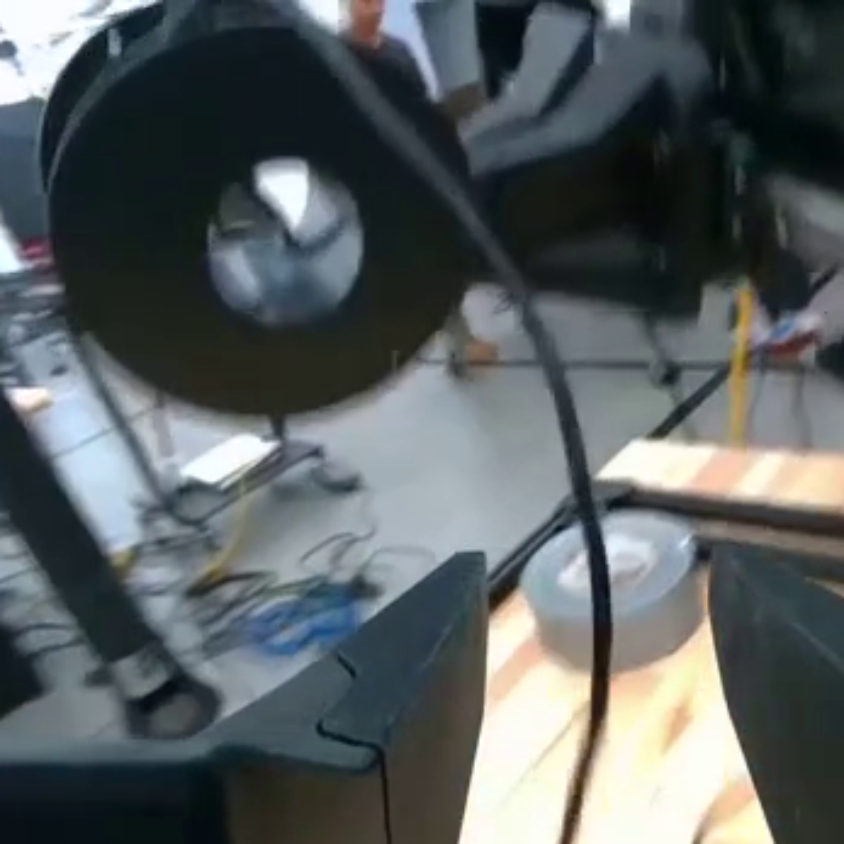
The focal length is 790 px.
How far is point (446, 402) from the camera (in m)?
3.278
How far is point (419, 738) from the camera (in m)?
0.063
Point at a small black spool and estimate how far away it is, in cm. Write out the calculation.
Position in the image: (222, 98)
Opposite edges: (88, 334), (370, 123)
Apparent span = √((370 − 88)² + (334 − 123)²) = 352 px
Actual span ≈ 5.9 cm
Distance from the camera = focal length × actual span ÷ apparent span = 790 × 5.9 ÷ 352 = 13.2 cm
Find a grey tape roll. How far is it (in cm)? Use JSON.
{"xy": [660, 604], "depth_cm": 55.5}
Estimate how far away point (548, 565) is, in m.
0.627
